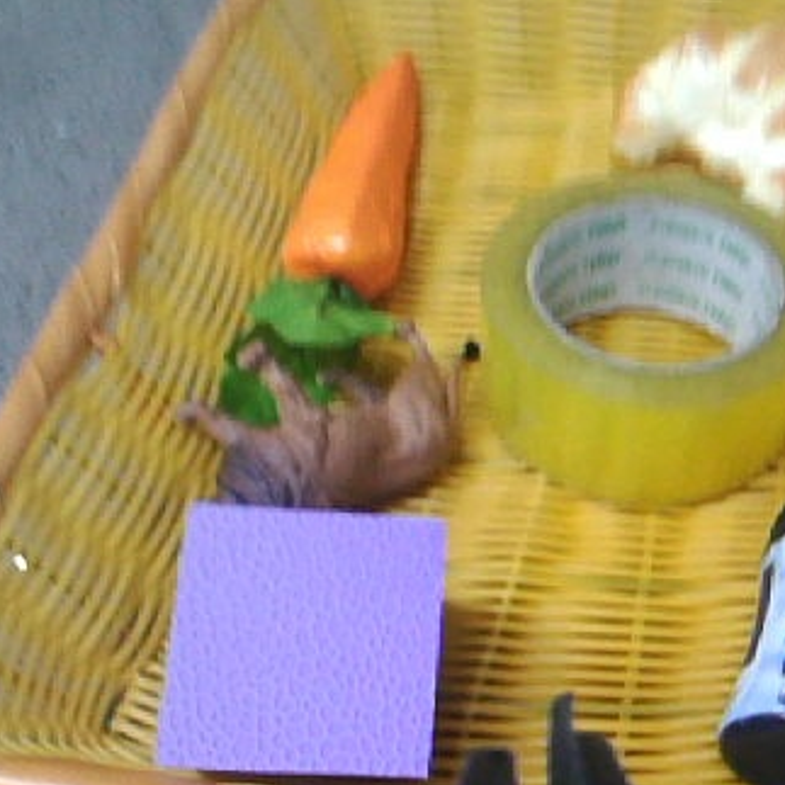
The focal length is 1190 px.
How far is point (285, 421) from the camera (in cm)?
35.2
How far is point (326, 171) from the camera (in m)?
0.431
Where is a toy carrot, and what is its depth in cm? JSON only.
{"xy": [346, 234], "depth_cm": 40.4}
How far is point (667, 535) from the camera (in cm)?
37.7
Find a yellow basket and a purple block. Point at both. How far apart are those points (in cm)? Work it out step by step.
Yellow basket: at (10, 676), depth ≈ 29.8 cm
Purple block: at (302, 664), depth ≈ 26.8 cm
Offset across the image ≈ 7.7 cm
Depth offset = 29.8 - 26.8 = 3.0 cm
Total distance = √(offset across the image² + depth offset²) = √(7.7² + 3.0²) = 8.3 cm
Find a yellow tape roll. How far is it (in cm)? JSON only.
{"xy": [620, 428], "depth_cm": 35.3}
